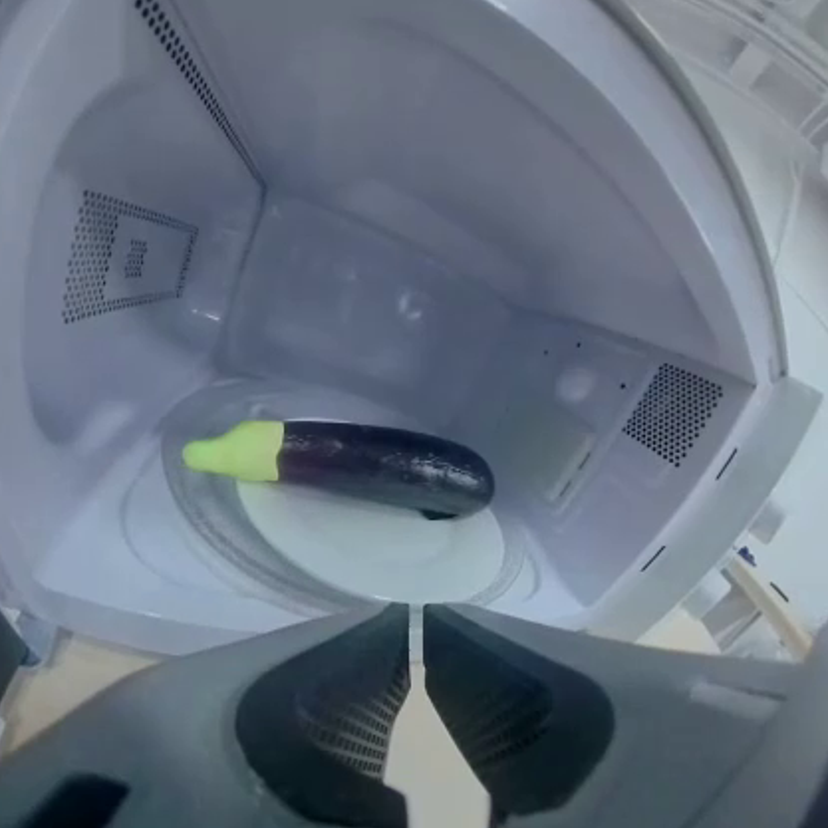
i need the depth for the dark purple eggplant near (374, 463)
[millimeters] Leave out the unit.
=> 166
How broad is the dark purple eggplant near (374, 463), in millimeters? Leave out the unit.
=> 42
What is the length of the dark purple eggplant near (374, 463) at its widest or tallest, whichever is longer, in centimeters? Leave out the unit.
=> 16.8
